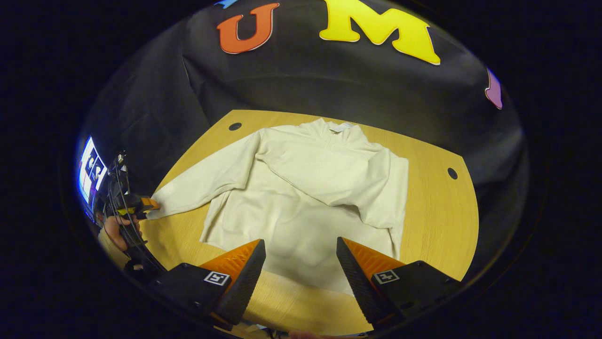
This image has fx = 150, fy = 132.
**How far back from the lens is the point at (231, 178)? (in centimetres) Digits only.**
34.8

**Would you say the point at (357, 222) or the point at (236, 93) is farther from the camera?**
point at (236, 93)

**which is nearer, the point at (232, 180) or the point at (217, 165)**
point at (232, 180)

